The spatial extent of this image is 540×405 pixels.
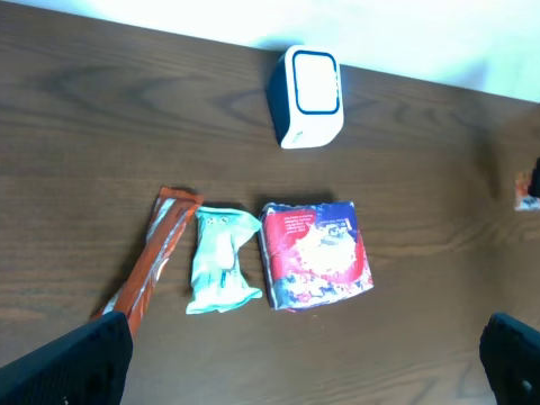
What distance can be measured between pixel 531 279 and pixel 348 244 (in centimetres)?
49.9

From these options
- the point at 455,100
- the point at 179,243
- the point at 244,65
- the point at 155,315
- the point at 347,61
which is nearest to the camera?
the point at 155,315

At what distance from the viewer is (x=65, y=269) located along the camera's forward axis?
385mm

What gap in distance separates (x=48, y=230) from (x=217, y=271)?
0.174 meters

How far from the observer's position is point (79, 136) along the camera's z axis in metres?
0.428

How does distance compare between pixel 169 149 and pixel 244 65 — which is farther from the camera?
pixel 244 65

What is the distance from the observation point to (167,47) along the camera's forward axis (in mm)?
505

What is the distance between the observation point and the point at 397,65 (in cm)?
66.4

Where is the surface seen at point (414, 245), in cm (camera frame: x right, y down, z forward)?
(23.9, 7.1, 58.3)

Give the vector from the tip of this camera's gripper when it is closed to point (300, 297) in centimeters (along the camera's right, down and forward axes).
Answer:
(2.8, 7.4, 32.0)

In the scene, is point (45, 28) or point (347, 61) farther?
point (347, 61)

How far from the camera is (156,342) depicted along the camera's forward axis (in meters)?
0.397

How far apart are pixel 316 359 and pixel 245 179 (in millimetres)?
250

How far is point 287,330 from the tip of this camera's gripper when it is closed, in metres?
0.384

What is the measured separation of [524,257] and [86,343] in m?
0.839

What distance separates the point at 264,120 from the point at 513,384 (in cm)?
48.8

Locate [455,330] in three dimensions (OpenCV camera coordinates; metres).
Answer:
(0.302, 0.209, 0.567)

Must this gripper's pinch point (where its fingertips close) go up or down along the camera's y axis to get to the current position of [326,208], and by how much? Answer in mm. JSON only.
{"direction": "up", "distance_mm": 26}

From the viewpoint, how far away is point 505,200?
0.724 metres

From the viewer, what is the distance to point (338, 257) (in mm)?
442

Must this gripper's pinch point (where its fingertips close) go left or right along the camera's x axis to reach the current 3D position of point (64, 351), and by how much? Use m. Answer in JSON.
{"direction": "left", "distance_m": 0.048}

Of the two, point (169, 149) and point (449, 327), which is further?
point (449, 327)

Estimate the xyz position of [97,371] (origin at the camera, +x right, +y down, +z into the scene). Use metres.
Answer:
(-0.038, 0.038, 0.085)

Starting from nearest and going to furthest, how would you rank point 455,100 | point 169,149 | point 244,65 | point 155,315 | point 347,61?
point 155,315 → point 169,149 → point 244,65 → point 347,61 → point 455,100

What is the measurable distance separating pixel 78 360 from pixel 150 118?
42.5 cm

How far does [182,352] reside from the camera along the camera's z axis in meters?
0.404

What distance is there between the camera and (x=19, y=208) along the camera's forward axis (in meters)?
0.386
